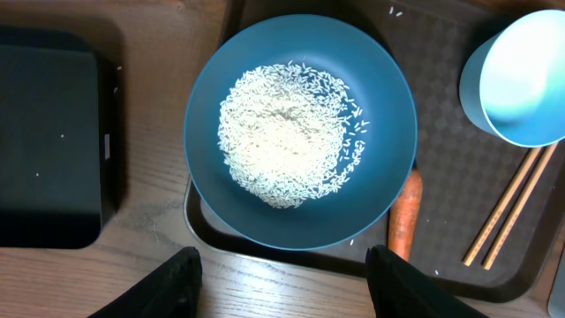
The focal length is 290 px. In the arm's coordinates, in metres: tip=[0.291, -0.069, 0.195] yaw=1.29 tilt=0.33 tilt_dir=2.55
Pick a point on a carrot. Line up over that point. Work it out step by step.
Carrot: at (404, 208)
Spot straight below the gripper: (263, 163)
Offset right in the picture ≈ 0.142 m
Offset up in the picture ≈ -0.043 m
Picture right, in the arm's axes = (cos(yaw), sin(yaw)) = (cos(1.29), sin(1.29)) = (0.277, 0.961)
Picture up, in the arm's axes = (-sin(yaw), cos(yaw)) = (-0.961, 0.277)
Move = offset right · picture right + offset up · picture up = 0.142 · (0.277, 0.961) + (-0.043) · (-0.961, 0.277) = (0.081, 0.125) m
New position = tip + move = (0.291, -0.069) + (0.081, 0.125) = (0.372, 0.056) m
Distance to move = √(0.081² + 0.125²) = 0.149 m
Lined up before the move (within 0.02 m)? 0.149 ≥ 0.02, so no
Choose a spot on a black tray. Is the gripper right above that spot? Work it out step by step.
Black tray: at (468, 162)
Spot straight below the gripper: (263, 163)
Offset right in the picture ≈ 0.223 m
Offset up in the picture ≈ 0.001 m
Picture right, in the arm's axes = (cos(yaw), sin(yaw)) = (cos(1.29), sin(1.29)) = (0.277, 0.961)
Picture up, in the arm's axes = (-sin(yaw), cos(yaw)) = (-0.961, 0.277)
Move = offset right · picture right + offset up · picture up = 0.223 · (0.277, 0.961) + 0.001 · (-0.961, 0.277) = (0.061, 0.215) m
New position = tip + move = (0.291, -0.069) + (0.061, 0.215) = (0.352, 0.146) m
Distance to move = √(0.061² + 0.215²) = 0.223 m
Lined up (within 0.02 m)? 0.223 ≥ 0.02, so no
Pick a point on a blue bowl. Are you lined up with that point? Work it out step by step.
Blue bowl: at (314, 40)
Spot straight below the gripper: (263, 163)
Offset right in the picture ≈ 0.046 m
Offset up in the picture ≈ 0.116 m
Picture right, in the arm's axes = (cos(yaw), sin(yaw)) = (cos(1.29), sin(1.29)) = (0.277, 0.961)
Picture up, in the arm's axes = (-sin(yaw), cos(yaw)) = (-0.961, 0.277)
Move = offset right · picture right + offset up · picture up = 0.046 · (0.277, 0.961) + 0.116 · (-0.961, 0.277) = (-0.099, 0.076) m
New position = tip + move = (0.291, -0.069) + (-0.099, 0.076) = (0.192, 0.007) m
Distance to move = √((-0.099)² + 0.076²) = 0.125 m
Lined up (within 0.02 m)? 0.125 ≥ 0.02, so no
